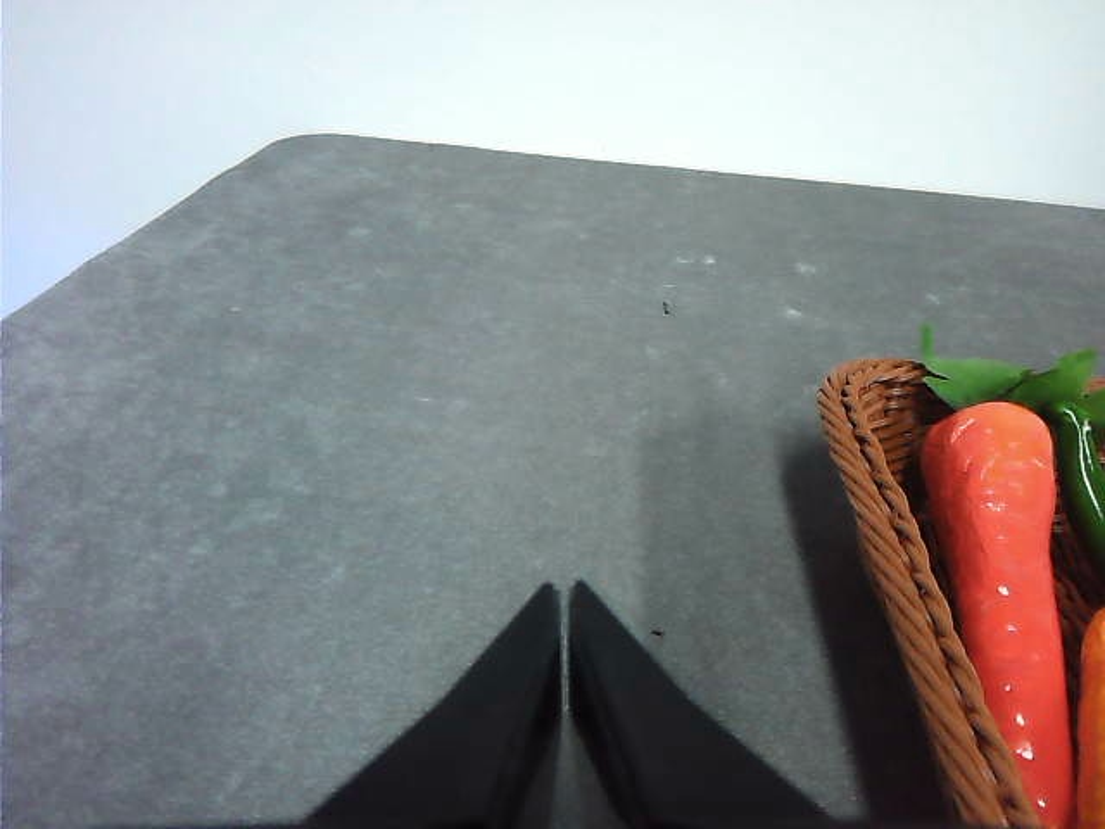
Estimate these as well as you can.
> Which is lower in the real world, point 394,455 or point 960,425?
Point 394,455 is lower.
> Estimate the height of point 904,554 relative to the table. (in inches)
Its height is 2.6 inches.
